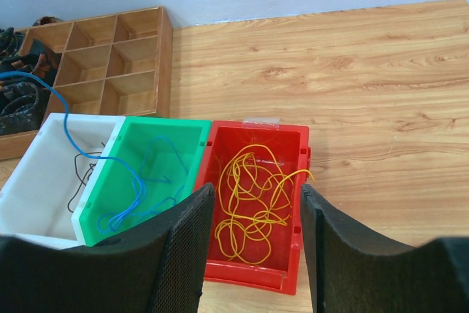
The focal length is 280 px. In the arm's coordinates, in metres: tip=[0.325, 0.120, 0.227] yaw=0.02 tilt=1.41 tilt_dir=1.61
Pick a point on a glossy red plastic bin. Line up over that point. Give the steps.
Glossy red plastic bin: at (272, 275)
Spot straight below the gripper: (286, 263)
Offset right in the image ≈ -0.012 m
Offset up in the image ≈ -0.018 m
Image right, in the arm's axes = (cos(yaw), sin(yaw)) = (cos(0.02), sin(0.02)) = (1.000, 0.020)
Image up, in the arm's axes = (-sin(yaw), cos(yaw)) = (-0.020, 1.000)
Move = offset right * image right + offset up * image up = -0.012 * (1.000, 0.020) + (-0.018) * (-0.020, 1.000) = (-0.012, -0.018) m
New position = tip + move = (0.325, 0.120) + (-0.012, -0.018) = (0.313, 0.102) m
Distance to move = sqrt((-0.012)^2 + (-0.018)^2) = 0.022 m
Lined up before the move (within 0.02 m)? 0.022 >= 0.02, so no
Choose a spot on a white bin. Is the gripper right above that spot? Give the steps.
White bin: at (32, 214)
Spot straight below the gripper: (286, 263)
Offset right in the image ≈ -0.331 m
Offset up in the image ≈ 0.062 m
Image right, in the arm's axes = (cos(yaw), sin(yaw)) = (cos(0.02), sin(0.02)) = (1.000, 0.020)
Image up, in the arm's axes = (-sin(yaw), cos(yaw)) = (-0.020, 1.000)
Move = offset right * image right + offset up * image up = -0.331 * (1.000, 0.020) + 0.062 * (-0.020, 1.000) = (-0.332, 0.055) m
New position = tip + move = (0.325, 0.120) + (-0.332, 0.055) = (-0.007, 0.175) m
Distance to move = sqrt((-0.332)^2 + 0.055^2) = 0.337 m
Lined up (within 0.02 m)? 0.337 >= 0.02, so no
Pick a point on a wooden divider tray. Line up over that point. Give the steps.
Wooden divider tray: at (113, 78)
Spot straight below the gripper: (286, 263)
Offset right in the image ≈ -0.267 m
Offset up in the image ≈ 0.279 m
Image right, in the arm's axes = (cos(yaw), sin(yaw)) = (cos(0.02), sin(0.02)) = (1.000, 0.020)
Image up, in the arm's axes = (-sin(yaw), cos(yaw)) = (-0.020, 1.000)
Move = offset right * image right + offset up * image up = -0.267 * (1.000, 0.020) + 0.279 * (-0.020, 1.000) = (-0.273, 0.274) m
New position = tip + move = (0.325, 0.120) + (-0.273, 0.274) = (0.052, 0.394) m
Distance to move = sqrt((-0.273)^2 + 0.274^2) = 0.387 m
Lined up before the move (within 0.02 m)? 0.387 >= 0.02, so no
